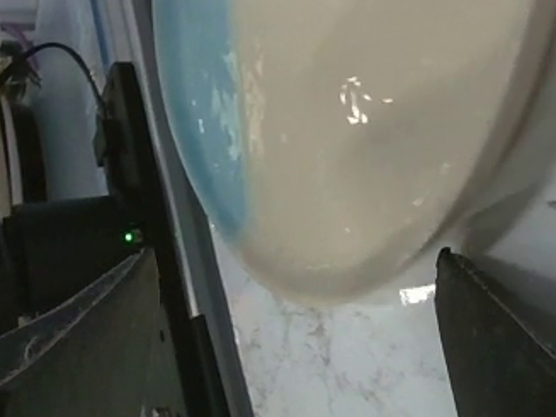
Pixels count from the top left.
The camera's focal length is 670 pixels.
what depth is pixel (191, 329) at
319 millimetres from the camera.
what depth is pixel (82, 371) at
100 millimetres from the camera.
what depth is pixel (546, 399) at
84 millimetres from the camera.
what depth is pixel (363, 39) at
165 millimetres from the camera.
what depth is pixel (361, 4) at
164 millimetres from the camera.
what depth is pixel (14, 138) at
634 millimetres from the camera.
